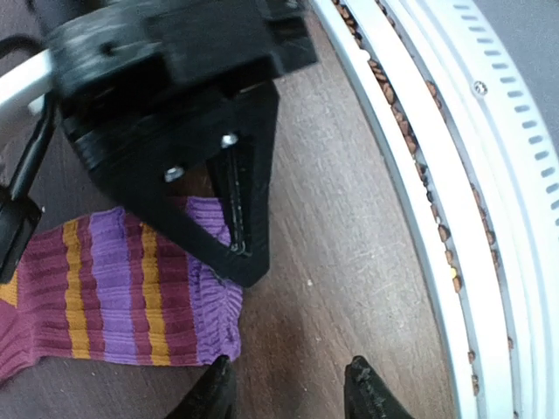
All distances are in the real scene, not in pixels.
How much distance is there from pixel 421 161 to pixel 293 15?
0.109m

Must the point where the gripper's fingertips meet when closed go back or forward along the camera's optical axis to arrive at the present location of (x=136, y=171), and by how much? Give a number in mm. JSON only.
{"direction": "back", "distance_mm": 23}

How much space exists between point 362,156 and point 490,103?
0.323ft

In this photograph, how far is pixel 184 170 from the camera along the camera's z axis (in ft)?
0.270

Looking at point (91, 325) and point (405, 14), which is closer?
point (91, 325)

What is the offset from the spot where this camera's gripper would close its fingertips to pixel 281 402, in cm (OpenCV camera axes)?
(-0.4, 4.1, 3.7)

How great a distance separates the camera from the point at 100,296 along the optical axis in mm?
132

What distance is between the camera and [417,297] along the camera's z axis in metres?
0.136

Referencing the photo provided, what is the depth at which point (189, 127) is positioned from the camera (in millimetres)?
76

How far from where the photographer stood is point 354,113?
0.480 feet

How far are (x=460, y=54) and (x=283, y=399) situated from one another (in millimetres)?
231

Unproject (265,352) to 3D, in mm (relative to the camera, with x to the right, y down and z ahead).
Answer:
(-11, 65, 133)

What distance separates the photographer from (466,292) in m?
0.135

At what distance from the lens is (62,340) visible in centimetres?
13.1

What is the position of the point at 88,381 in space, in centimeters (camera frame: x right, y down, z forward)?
(-11.8, 9.8, 12.9)

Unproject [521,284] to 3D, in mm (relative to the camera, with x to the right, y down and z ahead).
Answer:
(139, 39, 134)

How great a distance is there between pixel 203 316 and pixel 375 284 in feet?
0.276

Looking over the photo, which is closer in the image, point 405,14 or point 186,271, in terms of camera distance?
point 186,271

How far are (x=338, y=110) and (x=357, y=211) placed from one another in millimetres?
54

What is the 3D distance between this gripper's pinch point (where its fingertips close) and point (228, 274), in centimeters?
4.5

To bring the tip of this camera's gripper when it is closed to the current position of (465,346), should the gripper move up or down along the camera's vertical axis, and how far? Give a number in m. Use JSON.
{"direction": "down", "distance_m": 0.019}

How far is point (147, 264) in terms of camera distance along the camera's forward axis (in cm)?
13.3

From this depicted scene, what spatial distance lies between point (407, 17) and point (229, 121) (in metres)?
0.158

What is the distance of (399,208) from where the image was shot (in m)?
0.141
